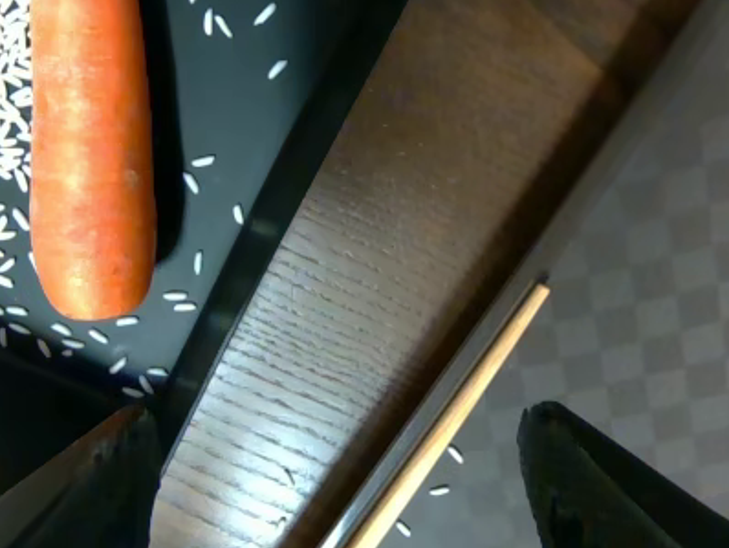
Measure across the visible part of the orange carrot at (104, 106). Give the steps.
Actual size ≈ 2.7 cm
Endpoints: (33, 107), (148, 106)
Apparent size = sqrt((148 - 33)^2 + (107 - 106)^2) = 115 px
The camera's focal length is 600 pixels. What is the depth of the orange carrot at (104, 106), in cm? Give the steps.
Distance = focal length * actual size / apparent size = 600 * 2.7 / 115 = 14.1 cm
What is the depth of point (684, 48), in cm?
16.0
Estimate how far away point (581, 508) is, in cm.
7.5
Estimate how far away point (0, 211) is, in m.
0.170
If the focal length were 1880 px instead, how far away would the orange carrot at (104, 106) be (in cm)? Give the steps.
Distance = focal length * actual size / apparent size = 1880 * 2.7 / 115 = 44.1 cm
